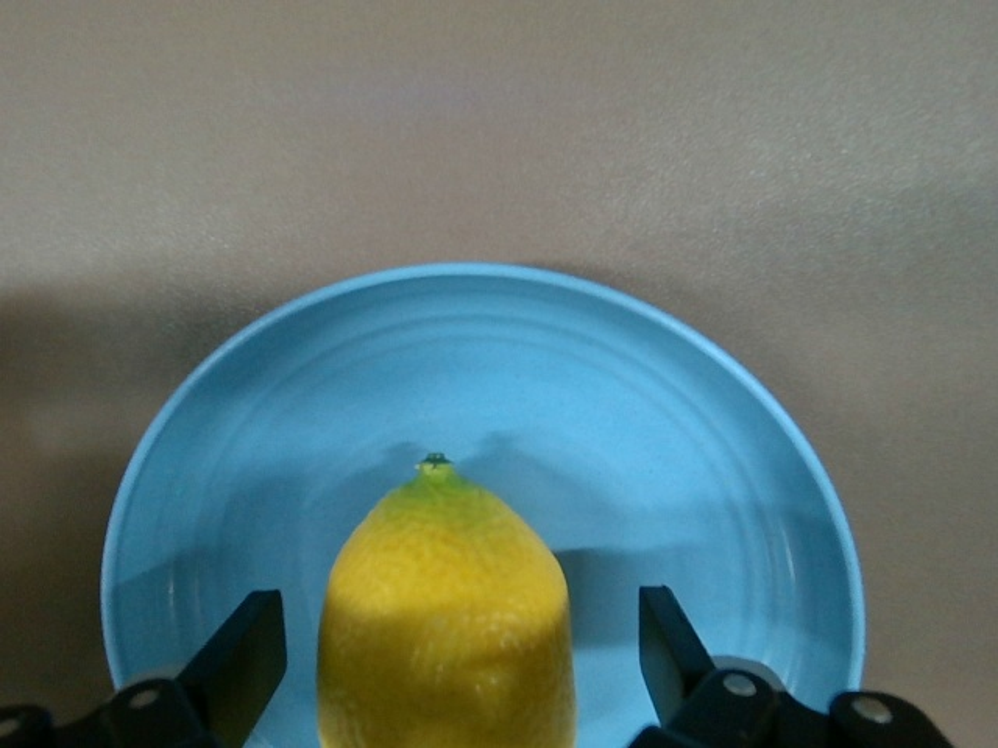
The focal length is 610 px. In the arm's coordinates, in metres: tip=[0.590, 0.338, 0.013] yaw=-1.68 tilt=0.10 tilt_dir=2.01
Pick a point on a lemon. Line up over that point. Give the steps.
Lemon: pixel (445, 631)
Where the gripper would land: (463, 596)
Offset right in the picture: about 0.003 m
Offset up in the picture: about 0.018 m (measured in the arm's xy plane; from this camera angle, the point appears below the landing spot)
Picture right, in the arm's axes = (cos(yaw), sin(yaw)) = (cos(-1.68), sin(-1.68)) = (-0.109, -0.994)
Picture up, in the arm's axes = (-sin(yaw), cos(yaw)) = (0.994, -0.109)
Move = offset right * picture right + offset up * picture up = 0.003 * (-0.109, -0.994) + 0.018 * (0.994, -0.109) = (0.018, -0.005) m
New position = tip + move = (0.590, 0.338) + (0.018, -0.005) = (0.608, 0.333) m
Length of the move = sqrt(0.018^2 + (-0.005)^2) = 0.019 m
Lined up before the move (within 0.02 m)? 0.019 < 0.02, so yes
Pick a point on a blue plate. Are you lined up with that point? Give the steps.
Blue plate: pixel (621, 432)
Where the gripper would land: (463, 596)
Offset right in the picture: about 0.041 m
Offset up in the picture: about 0.047 m
Picture right, in the arm's axes = (cos(yaw), sin(yaw)) = (cos(-1.68), sin(-1.68)) = (-0.109, -0.994)
Picture up, in the arm's axes = (-sin(yaw), cos(yaw)) = (0.994, -0.109)
Move = offset right * picture right + offset up * picture up = 0.041 * (-0.109, -0.994) + 0.047 * (0.994, -0.109) = (0.042, -0.046) m
New position = tip + move = (0.590, 0.338) + (0.042, -0.046) = (0.632, 0.292) m
Length of the move = sqrt(0.042^2 + (-0.046)^2) = 0.062 m
Lined up (within 0.02 m)? 0.062 >= 0.02, so no
